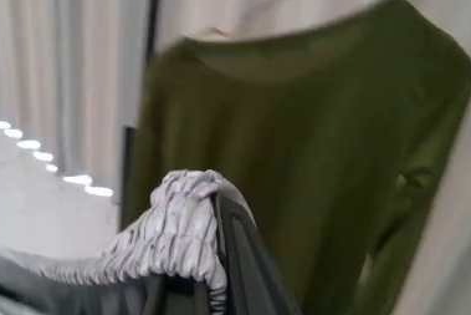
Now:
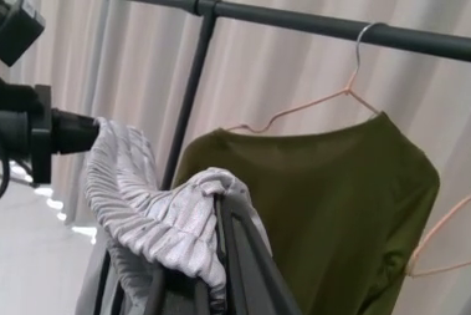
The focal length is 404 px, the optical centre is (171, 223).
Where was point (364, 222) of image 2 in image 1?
[380, 135]
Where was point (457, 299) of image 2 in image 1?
out of view
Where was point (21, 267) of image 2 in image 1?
[17, 226]
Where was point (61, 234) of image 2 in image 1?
[54, 186]
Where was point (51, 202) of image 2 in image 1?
[39, 154]
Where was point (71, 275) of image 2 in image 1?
[69, 229]
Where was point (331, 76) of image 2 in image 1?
out of view
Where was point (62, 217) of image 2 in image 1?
[53, 168]
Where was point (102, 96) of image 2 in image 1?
[73, 29]
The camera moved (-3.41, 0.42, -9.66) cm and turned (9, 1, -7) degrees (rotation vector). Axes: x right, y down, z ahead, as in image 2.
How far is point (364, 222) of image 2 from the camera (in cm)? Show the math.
Match in image 1: (380, 135)
Lens distortion: small
Corrected for the turn = (380, 135) rotated by (-9, -1, 7) degrees = (373, 225)
Shift in x = 373 - 364 = 9 px, too small to triangulate
Depth by eye ~ 64.6 cm
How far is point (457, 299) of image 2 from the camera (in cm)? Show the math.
Match in image 1: out of view, so can't triangulate
Depth by eye ~ 103.8 cm
